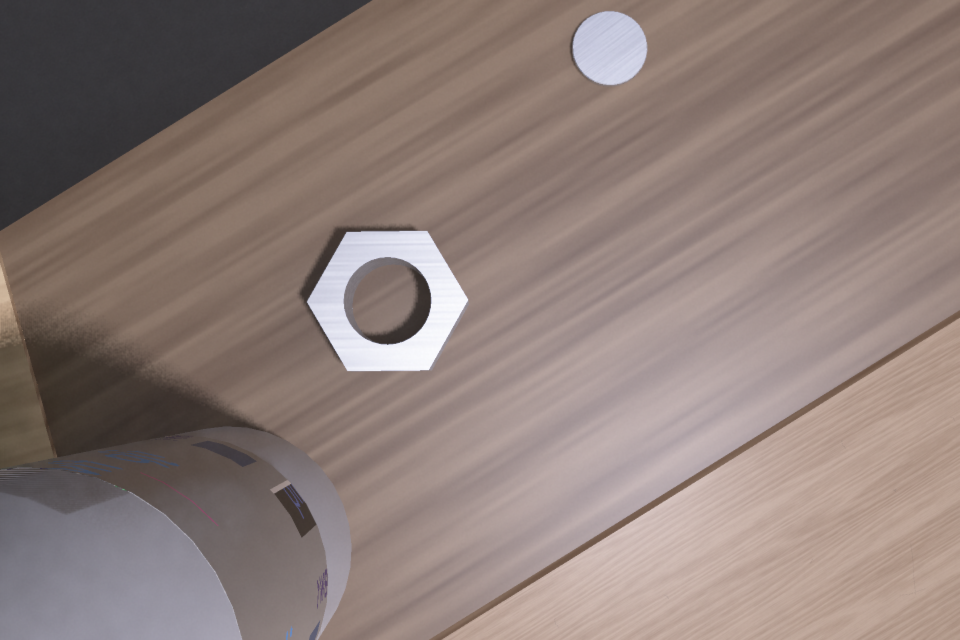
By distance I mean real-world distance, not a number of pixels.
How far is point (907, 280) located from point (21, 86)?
0.670 feet

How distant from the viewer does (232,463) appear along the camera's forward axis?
0.652ft

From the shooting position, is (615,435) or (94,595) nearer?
(94,595)

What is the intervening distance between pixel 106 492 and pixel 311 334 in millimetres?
123

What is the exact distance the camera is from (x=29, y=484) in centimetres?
13.0

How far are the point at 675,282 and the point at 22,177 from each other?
15.5 cm

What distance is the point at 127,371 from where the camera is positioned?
260 millimetres

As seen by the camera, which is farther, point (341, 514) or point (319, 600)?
point (341, 514)

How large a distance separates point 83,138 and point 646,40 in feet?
0.445

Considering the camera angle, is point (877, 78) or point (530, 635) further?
point (530, 635)

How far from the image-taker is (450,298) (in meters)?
0.244

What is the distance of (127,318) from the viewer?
0.261 m

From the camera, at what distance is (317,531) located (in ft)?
0.711

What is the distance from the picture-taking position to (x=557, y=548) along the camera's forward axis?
25.8 cm

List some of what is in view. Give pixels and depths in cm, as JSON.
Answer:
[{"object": "nut", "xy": [345, 283], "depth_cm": 24.4}]

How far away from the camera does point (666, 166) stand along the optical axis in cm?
26.3

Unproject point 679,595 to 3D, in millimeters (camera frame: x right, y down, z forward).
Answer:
(160, 221, 852)

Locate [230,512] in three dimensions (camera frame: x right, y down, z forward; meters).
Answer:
(-0.040, 0.031, 0.169)
